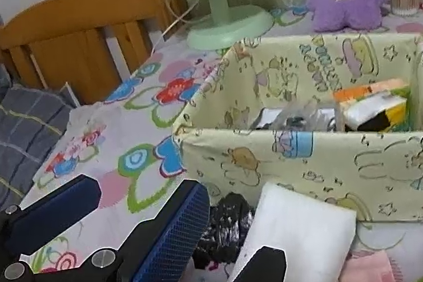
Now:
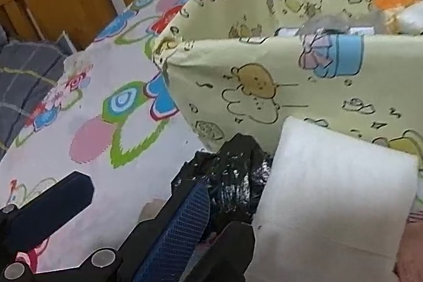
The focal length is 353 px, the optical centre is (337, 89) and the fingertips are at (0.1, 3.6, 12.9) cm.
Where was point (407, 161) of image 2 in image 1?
[349, 215]
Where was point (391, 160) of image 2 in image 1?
[337, 213]
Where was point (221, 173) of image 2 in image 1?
[219, 219]
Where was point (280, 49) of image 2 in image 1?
[260, 139]
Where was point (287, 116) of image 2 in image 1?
[265, 181]
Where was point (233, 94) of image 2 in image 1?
[228, 165]
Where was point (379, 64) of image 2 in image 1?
[325, 151]
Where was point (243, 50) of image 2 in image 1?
[236, 138]
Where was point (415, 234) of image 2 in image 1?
[354, 266]
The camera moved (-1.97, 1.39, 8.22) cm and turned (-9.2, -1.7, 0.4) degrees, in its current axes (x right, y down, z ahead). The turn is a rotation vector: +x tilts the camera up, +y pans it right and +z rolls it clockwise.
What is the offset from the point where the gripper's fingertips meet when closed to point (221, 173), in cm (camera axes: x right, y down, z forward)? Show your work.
In image 1: (219, 219)
Lens distortion: too large to triangulate
Depth ≈ 18.1 cm
Right of the camera ≈ -6.3 cm
Down from the camera ≈ 4.6 cm
From the fingertips = (right, down, depth) − fingertips = (-6.3, 4.6, 18.1) − (0.1, 3.6, 12.9) = (-6.4, 1.0, 5.2) cm
If I closed now, would that point be between the fingertips? no
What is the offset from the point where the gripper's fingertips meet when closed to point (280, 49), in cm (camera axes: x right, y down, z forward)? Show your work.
In image 1: (260, 139)
Lens distortion: too large to triangulate
Depth ≈ 15.1 cm
Right of the camera = (x − centre x) × depth / focal length = (280 − 337) × 15.1 / 353 = -2.4 cm
Down from the camera = (y − centre y) × depth / focal length = (49 − 89) × 15.1 / 353 = -1.7 cm
From the fingertips = (right, down, depth) − fingertips = (-2.4, -1.7, 15.1) − (0.1, 3.6, 12.9) = (-2.5, -5.3, 2.2) cm
If I closed now, would that point be between the fingertips? no
